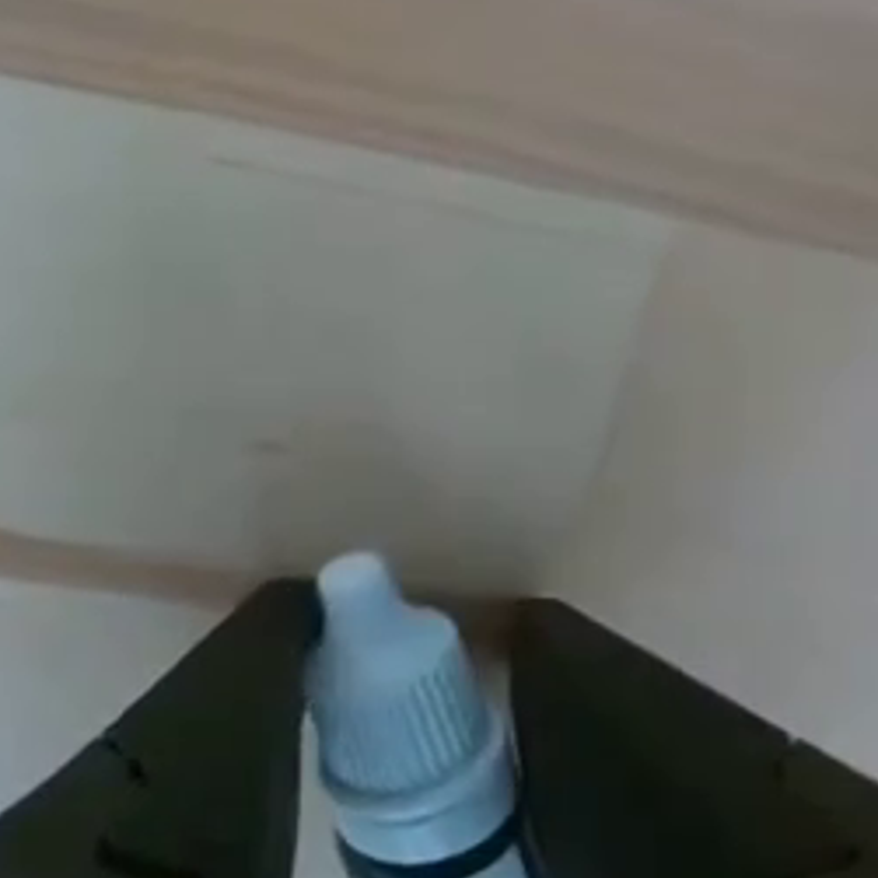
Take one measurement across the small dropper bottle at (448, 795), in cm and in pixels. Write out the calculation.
Real size ≈ 1.6 cm
Edge pixels: (336, 821), (517, 780)
Apparent size = √((517 − 336)² + (821 − 780)²) = 186 px
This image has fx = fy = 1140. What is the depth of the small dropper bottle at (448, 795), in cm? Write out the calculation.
Distance from the camera = focal length × real size ÷ apparent size = 1140 × 1.6 ÷ 186 = 9.8 cm
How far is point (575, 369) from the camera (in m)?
0.096
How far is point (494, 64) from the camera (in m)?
0.085
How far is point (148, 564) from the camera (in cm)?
9.9
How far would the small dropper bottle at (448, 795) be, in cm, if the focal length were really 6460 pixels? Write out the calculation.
Distance from the camera = focal length × real size ÷ apparent size = 6460 × 1.6 ÷ 186 = 55.6 cm
